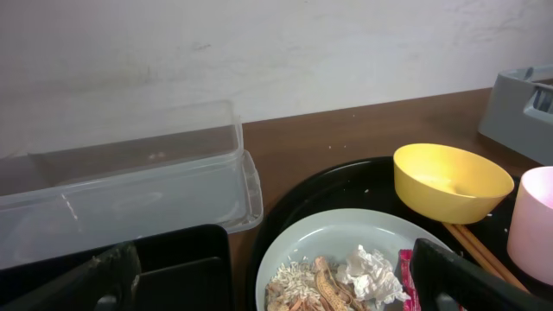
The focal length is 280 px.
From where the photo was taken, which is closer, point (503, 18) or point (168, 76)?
point (168, 76)

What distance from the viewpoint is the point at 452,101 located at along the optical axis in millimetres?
623

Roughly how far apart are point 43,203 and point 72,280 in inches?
10.95

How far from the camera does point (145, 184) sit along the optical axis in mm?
288

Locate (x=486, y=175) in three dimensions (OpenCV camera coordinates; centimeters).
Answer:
(24.4, 2.3, 32.4)

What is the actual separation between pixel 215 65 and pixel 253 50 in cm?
8.1

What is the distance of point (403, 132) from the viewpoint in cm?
51.9

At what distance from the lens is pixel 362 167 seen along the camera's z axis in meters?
0.403

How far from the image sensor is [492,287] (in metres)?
0.062

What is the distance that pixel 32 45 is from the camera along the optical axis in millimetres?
496

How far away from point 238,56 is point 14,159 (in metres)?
0.496

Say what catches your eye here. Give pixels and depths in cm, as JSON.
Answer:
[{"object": "bowl", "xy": [449, 182], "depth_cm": 35.8}, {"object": "tissue", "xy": [371, 268], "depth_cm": 27.0}, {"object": "plate", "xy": [346, 233], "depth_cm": 31.3}, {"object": "tub", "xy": [130, 185], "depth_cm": 28.5}]

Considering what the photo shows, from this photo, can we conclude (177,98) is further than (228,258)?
Yes

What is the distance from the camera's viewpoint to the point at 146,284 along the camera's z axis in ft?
0.927

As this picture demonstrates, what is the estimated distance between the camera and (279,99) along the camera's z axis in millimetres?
613

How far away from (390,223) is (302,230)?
3.90 inches

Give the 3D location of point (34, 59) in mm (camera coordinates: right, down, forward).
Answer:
(-442, -177, 506)

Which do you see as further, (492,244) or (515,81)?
(515,81)
